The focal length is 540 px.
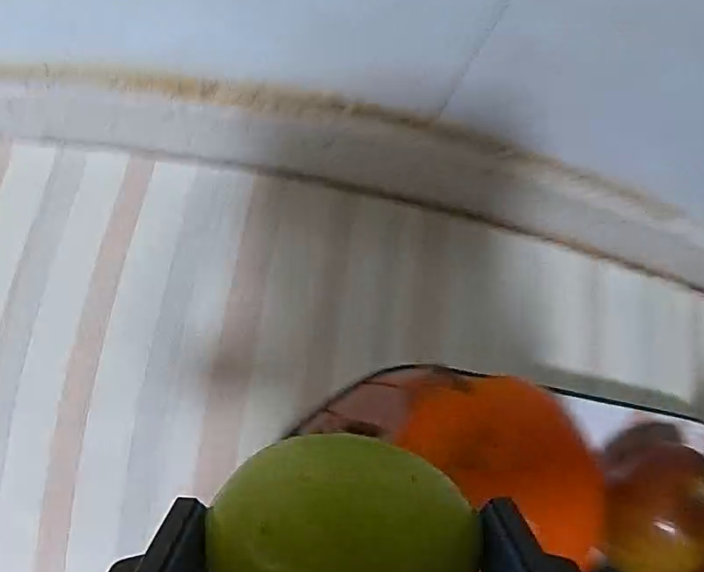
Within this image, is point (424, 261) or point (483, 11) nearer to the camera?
point (483, 11)

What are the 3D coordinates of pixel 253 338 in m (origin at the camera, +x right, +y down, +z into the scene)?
(-0.042, 0.022, 0.223)

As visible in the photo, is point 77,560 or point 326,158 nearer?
point 77,560

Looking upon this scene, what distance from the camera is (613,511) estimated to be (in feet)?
0.624

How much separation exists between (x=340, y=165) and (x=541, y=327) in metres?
0.124

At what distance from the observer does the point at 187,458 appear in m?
0.202

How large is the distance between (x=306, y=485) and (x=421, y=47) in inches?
6.14

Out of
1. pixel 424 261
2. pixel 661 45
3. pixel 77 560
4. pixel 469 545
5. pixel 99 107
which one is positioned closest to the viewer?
pixel 469 545

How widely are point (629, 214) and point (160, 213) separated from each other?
22.3 cm

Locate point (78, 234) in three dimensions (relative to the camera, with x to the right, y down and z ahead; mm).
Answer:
(-122, -27, 221)

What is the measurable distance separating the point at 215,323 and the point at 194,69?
0.354 feet

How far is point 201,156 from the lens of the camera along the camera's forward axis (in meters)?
0.239

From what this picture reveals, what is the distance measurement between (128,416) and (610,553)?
8.38 inches

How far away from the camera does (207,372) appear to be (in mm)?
215

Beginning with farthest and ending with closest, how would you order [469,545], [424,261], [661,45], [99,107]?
[424,261], [99,107], [661,45], [469,545]

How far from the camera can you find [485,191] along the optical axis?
0.244 meters

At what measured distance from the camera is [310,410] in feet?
0.719

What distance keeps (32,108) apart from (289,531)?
0.715 ft

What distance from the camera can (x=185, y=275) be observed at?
22.6 cm

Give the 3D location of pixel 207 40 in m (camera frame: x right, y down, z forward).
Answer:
(-0.054, -0.096, 0.188)

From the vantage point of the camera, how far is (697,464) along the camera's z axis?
0.186m

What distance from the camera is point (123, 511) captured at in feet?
0.619

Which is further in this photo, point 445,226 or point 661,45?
point 445,226
